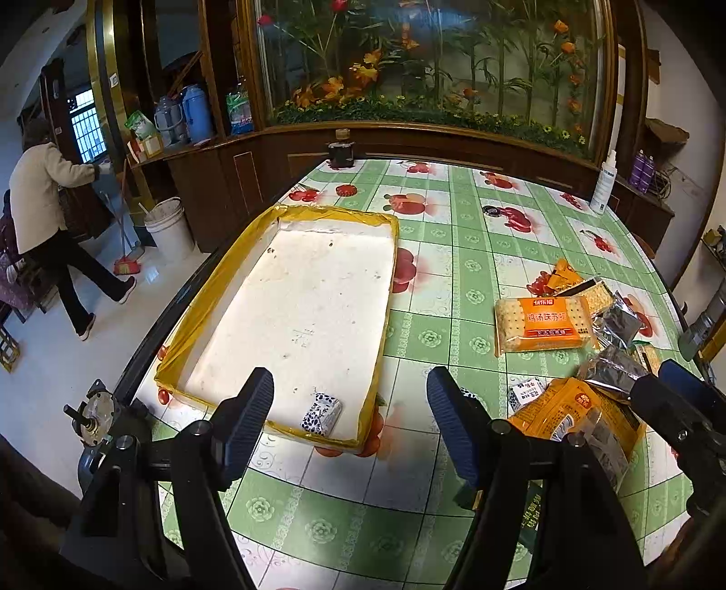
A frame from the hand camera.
[INFO] point [212, 89] camera depth: 102.8 cm
[INFO] point [229, 347] camera range: 26.3 cm
[INFO] depth reading for point [250, 275]: 33.8 cm
[INFO] point [192, 242] z distance from camera: 166.2 cm
[INFO] point [460, 329] farther than point [173, 348] by: 6.9 cm
[INFO] straight-line distance point [460, 329] to point [173, 348]: 28.9 cm
[INFO] point [325, 242] depth (from camera): 38.6 cm
[INFO] est. distance point [212, 89] to point [250, 275]: 139.8 cm
